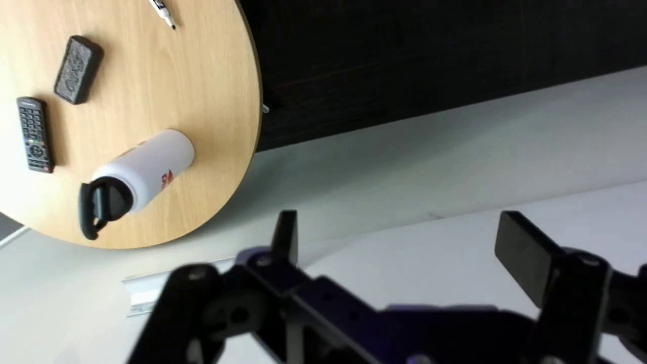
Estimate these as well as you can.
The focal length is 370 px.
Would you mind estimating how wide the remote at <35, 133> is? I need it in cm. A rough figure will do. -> Maybe 5 centimetres.
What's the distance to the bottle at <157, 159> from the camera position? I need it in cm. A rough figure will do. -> It's roughly 65 centimetres from the lens.
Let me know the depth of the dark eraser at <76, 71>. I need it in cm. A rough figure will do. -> The dark eraser at <76, 71> sits about 69 centimetres away.
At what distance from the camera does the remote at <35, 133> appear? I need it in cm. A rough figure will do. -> About 75 centimetres from the camera.
